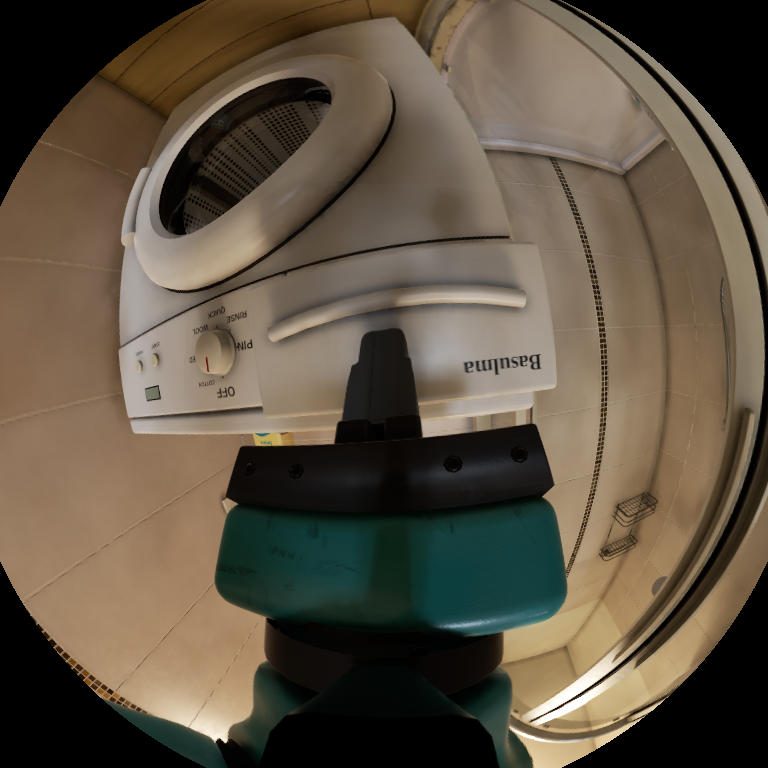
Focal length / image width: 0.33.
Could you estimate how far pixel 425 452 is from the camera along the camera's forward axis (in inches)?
2.52

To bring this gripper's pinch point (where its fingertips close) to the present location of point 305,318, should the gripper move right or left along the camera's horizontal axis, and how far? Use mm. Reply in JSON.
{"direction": "left", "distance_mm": 47}

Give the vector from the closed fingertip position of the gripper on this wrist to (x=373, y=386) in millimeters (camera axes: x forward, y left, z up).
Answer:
(-37, 7, -14)

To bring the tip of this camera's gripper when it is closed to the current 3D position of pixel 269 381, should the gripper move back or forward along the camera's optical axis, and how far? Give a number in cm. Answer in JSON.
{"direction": "forward", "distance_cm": 2.5}

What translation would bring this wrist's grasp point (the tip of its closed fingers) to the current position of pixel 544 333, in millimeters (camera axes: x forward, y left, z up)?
(-3, -92, 17)

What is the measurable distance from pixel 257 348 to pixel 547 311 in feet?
0.604

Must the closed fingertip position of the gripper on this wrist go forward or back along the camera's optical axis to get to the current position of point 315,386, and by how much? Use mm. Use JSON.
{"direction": "forward", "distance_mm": 21}

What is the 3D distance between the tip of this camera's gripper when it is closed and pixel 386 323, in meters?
0.023

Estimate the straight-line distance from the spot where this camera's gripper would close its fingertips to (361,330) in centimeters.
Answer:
2.6

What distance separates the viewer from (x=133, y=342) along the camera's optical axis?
25.9cm

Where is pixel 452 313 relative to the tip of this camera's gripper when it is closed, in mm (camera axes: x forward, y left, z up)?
(4, -35, 26)

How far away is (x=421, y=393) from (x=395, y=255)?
0.081m

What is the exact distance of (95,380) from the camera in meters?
0.244

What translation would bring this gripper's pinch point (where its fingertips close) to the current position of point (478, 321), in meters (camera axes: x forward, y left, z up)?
(0.002, -0.050, 0.022)

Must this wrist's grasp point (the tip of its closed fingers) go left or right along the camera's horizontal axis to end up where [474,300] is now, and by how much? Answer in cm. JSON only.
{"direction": "right", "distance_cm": 4.5}

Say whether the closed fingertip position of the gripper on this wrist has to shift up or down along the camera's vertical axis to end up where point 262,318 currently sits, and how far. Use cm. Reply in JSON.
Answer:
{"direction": "up", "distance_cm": 3.0}

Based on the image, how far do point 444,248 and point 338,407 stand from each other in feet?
0.371

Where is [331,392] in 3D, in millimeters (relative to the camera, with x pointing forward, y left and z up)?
(151, 31, -5)

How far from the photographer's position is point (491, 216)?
0.598ft

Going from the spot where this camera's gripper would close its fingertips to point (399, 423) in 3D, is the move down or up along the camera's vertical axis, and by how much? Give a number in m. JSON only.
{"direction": "down", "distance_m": 0.025}
